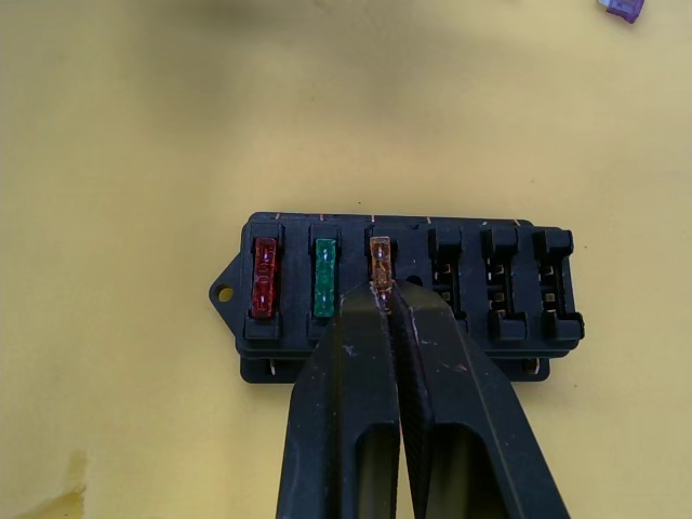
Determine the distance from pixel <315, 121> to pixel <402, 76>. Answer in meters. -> 0.041
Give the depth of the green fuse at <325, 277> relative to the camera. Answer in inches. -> 4.4
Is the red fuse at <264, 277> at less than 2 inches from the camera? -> no
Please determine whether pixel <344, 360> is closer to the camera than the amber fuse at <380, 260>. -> yes
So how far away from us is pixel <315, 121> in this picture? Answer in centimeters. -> 15.4
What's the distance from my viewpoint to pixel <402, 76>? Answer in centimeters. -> 16.5
